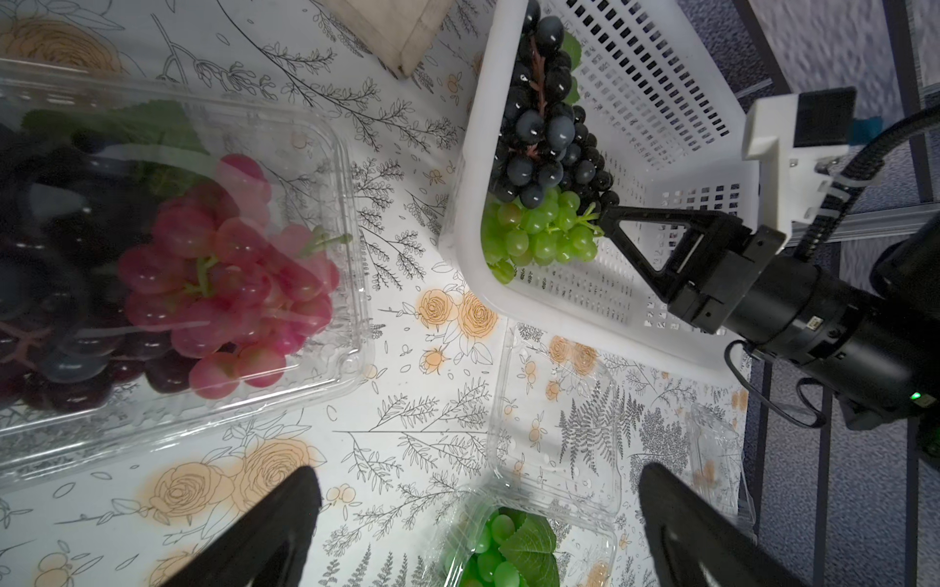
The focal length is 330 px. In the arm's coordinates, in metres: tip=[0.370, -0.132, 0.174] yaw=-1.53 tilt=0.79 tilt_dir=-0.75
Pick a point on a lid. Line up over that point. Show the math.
Lid: pixel (181, 263)
Where the gripper would land: (341, 383)
Offset right in the image ≈ -0.075 m
Offset up in the image ≈ 0.062 m
Image right, in the arm's axes = (cos(yaw), sin(yaw)) = (cos(-1.53), sin(-1.53)) = (0.041, -0.999)
Image up, in the arm's axes = (-sin(yaw), cos(yaw)) = (0.999, 0.041)
Move = offset right · image right + offset up · image up = -0.075 · (0.041, -0.999) + 0.062 · (0.999, 0.041) = (0.059, 0.077) m
Target = tip + move = (0.370, -0.132) + (0.059, 0.077) = (0.429, -0.055) m
Length of the move = √(0.059² + 0.077²) = 0.097 m
Lined up before the move (within 0.02 m)? 0.097 ≥ 0.02, so no
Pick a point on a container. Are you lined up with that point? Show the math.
Container: pixel (315, 147)
Where the gripper would land: (341, 383)
Offset right in the image ≈ -0.019 m
Offset up in the image ≈ 0.143 m
Image right, in the arm's axes = (cos(yaw), sin(yaw)) = (cos(-1.53), sin(-1.53)) = (0.041, -0.999)
Image up, in the arm's axes = (-sin(yaw), cos(yaw)) = (0.999, 0.041)
Move = offset right · image right + offset up · image up = -0.019 · (0.041, -0.999) + 0.143 · (0.999, 0.041) = (0.142, 0.025) m
Target = tip + move = (0.370, -0.132) + (0.142, 0.025) = (0.512, -0.107) m
Length of the move = √(0.142² + 0.025²) = 0.144 m
Lined up (within 0.02 m)? 0.144 ≥ 0.02, so no
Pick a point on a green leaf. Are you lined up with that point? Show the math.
Green leaf: pixel (527, 549)
Where the gripper would land: (341, 383)
Offset right in the image ≈ 0.123 m
Offset up in the image ≈ -0.122 m
Image right, in the arm's axes = (cos(yaw), sin(yaw)) = (cos(-1.53), sin(-1.53)) = (0.041, -0.999)
Image up, in the arm's axes = (-sin(yaw), cos(yaw)) = (0.999, 0.041)
Move = offset right · image right + offset up · image up = 0.123 · (0.041, -0.999) + (-0.122) · (0.999, 0.041) = (-0.117, -0.128) m
Target = tip + move = (0.370, -0.132) + (-0.117, -0.128) = (0.253, -0.260) m
Length of the move = √((-0.117)² + (-0.128)²) = 0.173 m
Lined up (within 0.02 m)? 0.173 ≥ 0.02, so no
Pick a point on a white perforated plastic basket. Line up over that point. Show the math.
White perforated plastic basket: pixel (664, 121)
Where the gripper would land: (341, 383)
Offset right in the image ≈ 0.302 m
Offset up in the image ≈ 0.229 m
Image right, in the arm's axes = (cos(yaw), sin(yaw)) = (cos(-1.53), sin(-1.53)) = (0.041, -0.999)
Image up, in the arm's axes = (-sin(yaw), cos(yaw)) = (0.999, 0.041)
Move = offset right · image right + offset up · image up = 0.302 · (0.041, -0.999) + 0.229 · (0.999, 0.041) = (0.241, -0.292) m
Target = tip + move = (0.370, -0.132) + (0.241, -0.292) = (0.611, -0.424) m
Length of the move = √(0.241² + (-0.292)²) = 0.379 m
Lined up before the move (within 0.02 m)? 0.379 ≥ 0.02, so no
